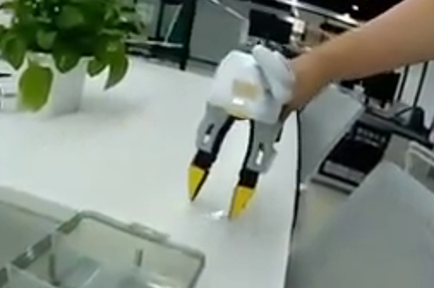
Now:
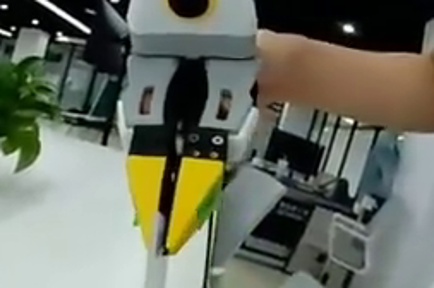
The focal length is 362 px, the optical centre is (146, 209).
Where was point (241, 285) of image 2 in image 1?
[322, 208]
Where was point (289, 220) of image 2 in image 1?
[366, 146]
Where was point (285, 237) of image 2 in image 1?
[363, 163]
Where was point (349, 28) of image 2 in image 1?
out of view
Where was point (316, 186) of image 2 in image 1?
[392, 113]
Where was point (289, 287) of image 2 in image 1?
[375, 175]
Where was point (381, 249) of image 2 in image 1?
out of view
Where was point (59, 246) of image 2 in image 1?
[153, 152]
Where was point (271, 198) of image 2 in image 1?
[351, 116]
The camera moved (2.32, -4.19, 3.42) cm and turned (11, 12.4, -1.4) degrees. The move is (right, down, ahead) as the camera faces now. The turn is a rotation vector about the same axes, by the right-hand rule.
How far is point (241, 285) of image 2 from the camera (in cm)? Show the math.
Same point in image 1: (322, 208)
Lens distortion: too large to triangulate
Depth by eye: about 245.7 cm
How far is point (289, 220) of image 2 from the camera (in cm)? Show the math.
Same point in image 1: (366, 146)
Lens distortion: too large to triangulate
Depth by eye: about 292.4 cm
